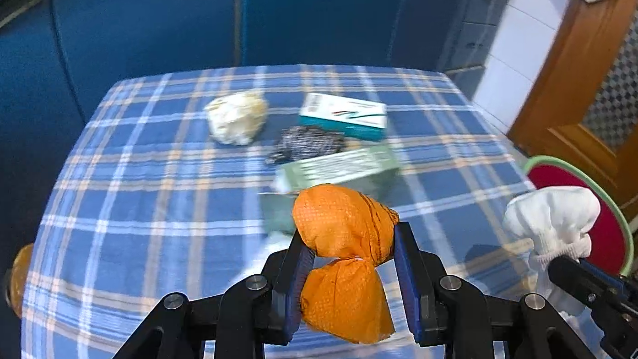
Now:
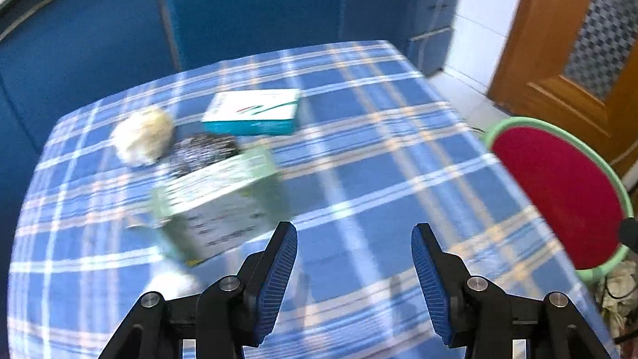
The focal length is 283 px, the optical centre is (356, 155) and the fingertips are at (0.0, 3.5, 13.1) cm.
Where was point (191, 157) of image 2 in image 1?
[300, 143]
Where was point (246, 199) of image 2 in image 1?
[371, 185]
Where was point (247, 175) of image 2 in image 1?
[376, 165]
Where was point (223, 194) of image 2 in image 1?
[356, 177]
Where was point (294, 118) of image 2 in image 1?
[383, 128]
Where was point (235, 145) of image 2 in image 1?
[343, 140]
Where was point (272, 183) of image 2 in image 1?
[390, 175]
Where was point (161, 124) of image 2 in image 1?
[262, 109]
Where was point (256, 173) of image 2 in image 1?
[384, 165]
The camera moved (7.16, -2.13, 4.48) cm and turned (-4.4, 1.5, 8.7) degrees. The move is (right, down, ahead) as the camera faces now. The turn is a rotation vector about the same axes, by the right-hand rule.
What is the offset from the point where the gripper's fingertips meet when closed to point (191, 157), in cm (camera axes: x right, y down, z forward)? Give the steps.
In image 1: (300, 143)
Lens distortion: too large to triangulate
Depth ≈ 19.1 cm
Right of the camera ≈ -12.8 cm
Down from the camera ≈ 0.2 cm
Offset = (right, down, depth) - fingertips = (-12.8, 0.2, 19.1) - (0.0, 3.5, 13.1) = (-12.8, -3.3, 6.0) cm
Between the fingers? no
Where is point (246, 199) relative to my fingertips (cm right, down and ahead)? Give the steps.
In image 1: (371, 185)
Lens distortion: small
Without the rotation = (371, 185) rotated by (4.4, -1.5, -8.7) degrees = (366, 161)
Disparity in x = 366 - 246 = 120 px
Pixels from centre = 366 - 356 = 10 px
Depth = (focal length · move right - pixels from centre · move ahead) / disparity = (283 · 7.16 - 10 · 4.48) / 120 = (2026.28 - 44.8) / 120 = 1981.48 / 120 = 16.5 cm
Right of the camera ≈ -6.9 cm
Down from the camera ≈ 2.8 cm
Offset = (right, down, depth) - fingertips = (-6.9, 2.8, 16.5) - (0.0, 3.5, 13.1) = (-6.9, -0.7, 3.4) cm
Between the fingers? no
